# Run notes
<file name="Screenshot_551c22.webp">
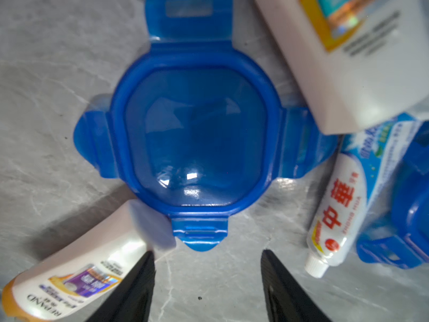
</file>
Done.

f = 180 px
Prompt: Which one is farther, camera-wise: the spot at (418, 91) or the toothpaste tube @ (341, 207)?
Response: toothpaste tube @ (341, 207)

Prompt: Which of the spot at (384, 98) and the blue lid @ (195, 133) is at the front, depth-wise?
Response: spot at (384, 98)

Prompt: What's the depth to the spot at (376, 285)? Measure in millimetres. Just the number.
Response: 137

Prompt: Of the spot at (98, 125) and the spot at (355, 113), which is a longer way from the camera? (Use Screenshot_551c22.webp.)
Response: spot at (98, 125)

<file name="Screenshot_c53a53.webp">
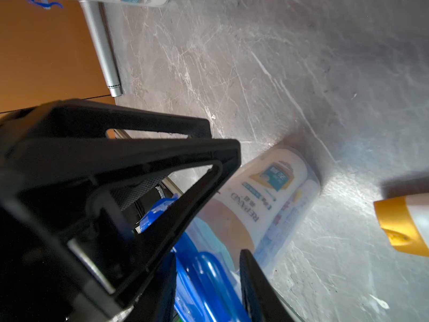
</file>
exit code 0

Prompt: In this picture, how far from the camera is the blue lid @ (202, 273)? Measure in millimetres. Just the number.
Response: 92

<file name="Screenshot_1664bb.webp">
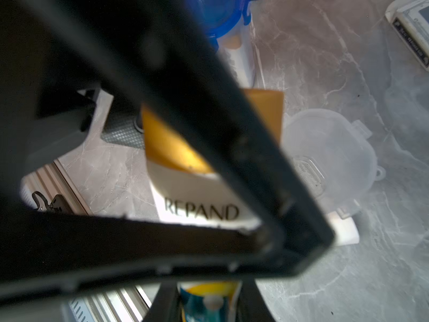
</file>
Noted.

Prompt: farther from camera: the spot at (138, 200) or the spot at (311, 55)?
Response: spot at (138, 200)

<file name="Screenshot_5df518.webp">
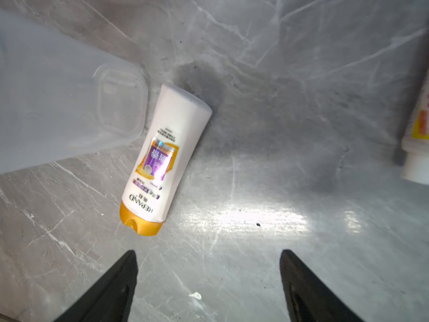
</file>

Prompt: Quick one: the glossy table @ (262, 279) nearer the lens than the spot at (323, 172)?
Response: No.

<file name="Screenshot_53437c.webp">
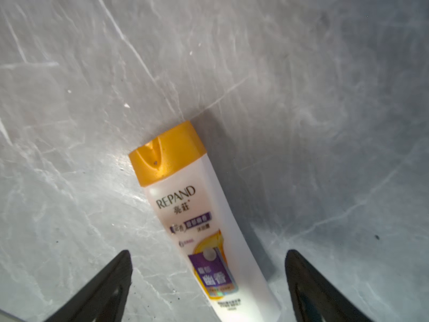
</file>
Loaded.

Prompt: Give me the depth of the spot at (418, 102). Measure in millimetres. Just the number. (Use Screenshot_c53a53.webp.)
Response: 116

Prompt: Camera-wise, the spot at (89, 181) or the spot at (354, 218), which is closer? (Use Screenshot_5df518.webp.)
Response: spot at (354, 218)

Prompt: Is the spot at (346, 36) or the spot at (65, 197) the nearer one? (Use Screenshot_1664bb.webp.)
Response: spot at (346, 36)

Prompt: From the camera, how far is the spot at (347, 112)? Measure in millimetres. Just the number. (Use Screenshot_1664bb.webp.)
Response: 275

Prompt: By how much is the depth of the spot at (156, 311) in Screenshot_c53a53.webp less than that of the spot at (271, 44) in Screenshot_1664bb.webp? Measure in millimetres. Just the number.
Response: 280

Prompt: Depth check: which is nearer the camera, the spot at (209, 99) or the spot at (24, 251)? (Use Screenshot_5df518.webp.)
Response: spot at (209, 99)

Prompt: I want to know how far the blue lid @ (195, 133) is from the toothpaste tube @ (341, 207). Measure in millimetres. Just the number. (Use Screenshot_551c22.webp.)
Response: 81

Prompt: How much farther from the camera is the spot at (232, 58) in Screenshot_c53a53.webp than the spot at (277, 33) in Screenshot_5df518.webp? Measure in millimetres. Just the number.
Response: 79

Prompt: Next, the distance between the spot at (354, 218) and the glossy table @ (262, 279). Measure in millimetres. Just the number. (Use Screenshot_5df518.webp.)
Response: 84

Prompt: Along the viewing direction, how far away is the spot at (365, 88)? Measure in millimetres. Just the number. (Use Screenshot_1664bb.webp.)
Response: 274

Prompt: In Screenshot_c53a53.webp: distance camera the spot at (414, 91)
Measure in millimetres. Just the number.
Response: 115

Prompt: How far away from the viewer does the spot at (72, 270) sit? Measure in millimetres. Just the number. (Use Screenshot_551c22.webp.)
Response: 98

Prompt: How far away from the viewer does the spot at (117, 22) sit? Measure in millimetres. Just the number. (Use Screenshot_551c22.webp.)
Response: 76

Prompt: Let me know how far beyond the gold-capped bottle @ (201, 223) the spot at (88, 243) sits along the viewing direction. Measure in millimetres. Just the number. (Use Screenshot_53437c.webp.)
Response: 38

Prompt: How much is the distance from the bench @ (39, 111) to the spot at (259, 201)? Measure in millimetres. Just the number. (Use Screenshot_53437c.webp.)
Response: 149

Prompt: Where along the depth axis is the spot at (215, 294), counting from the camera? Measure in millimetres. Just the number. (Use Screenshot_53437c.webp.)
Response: 101

